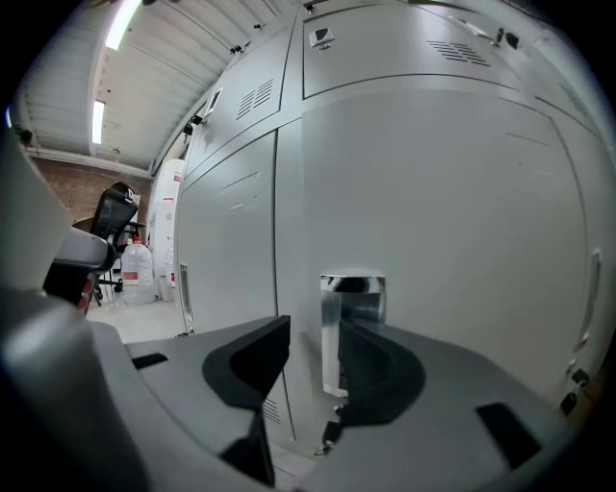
Input: Compute the depth of the spot at pixel (312,258) in camera coordinates. Use a full sentence.
Output: From where the picture was taken, the spot at pixel (312,258) is about 10.2cm away.
Input: The spot at pixel (372,214) or the spot at pixel (193,249), which one's closer? Use a full sentence.
Output: Out of the spot at pixel (193,249) and the spot at pixel (372,214), closest to the camera is the spot at pixel (372,214).
Input: Tell me the distance from the viewpoint to the spot at pixel (422,288). Tell me briefly.
Output: The spot at pixel (422,288) is at a depth of 7.1cm.
Input: depth from camera for the spot at pixel (285,219)
Use a full sentence.
Output: In this image, the depth of the spot at pixel (285,219) is roughly 11.4cm.
